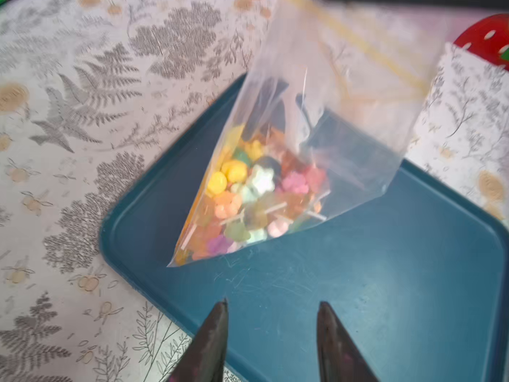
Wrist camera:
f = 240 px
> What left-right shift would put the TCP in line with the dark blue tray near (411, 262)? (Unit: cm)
14.6 cm right.
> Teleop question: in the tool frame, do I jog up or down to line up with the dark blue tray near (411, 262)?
You'd move down.
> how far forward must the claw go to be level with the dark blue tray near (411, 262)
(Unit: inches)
The dark blue tray near (411, 262): 5.0 in.
